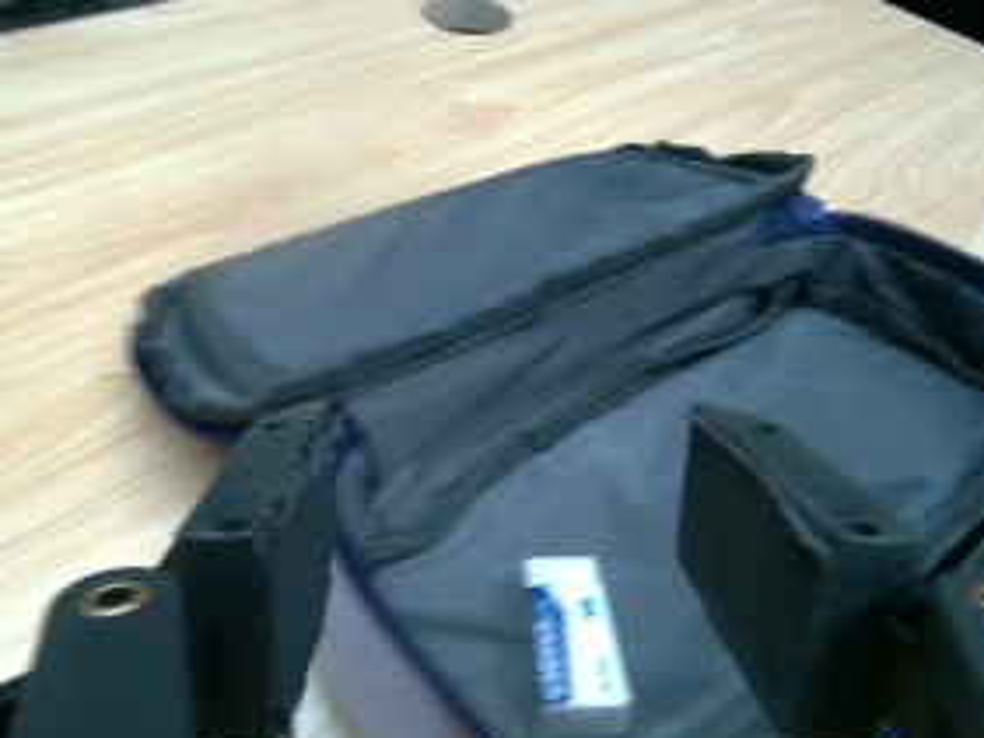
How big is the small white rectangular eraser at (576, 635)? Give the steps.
Physical span: about 4.0 cm
Endpoints: (566, 557), (590, 733)
Span in the image = sqrt((590 - 566)^2 + (733 - 557)^2) = 178 px
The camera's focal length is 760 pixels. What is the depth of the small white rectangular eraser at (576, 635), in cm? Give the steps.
Depth = focal length * physical span / span in the image = 760 * 4.0 / 178 = 17.1 cm
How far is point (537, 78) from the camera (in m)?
0.372
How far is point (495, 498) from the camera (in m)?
0.206
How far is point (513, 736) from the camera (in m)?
0.167
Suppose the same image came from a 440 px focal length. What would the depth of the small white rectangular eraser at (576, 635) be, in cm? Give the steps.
Depth = focal length * physical span / span in the image = 440 * 4.0 / 178 = 9.9 cm
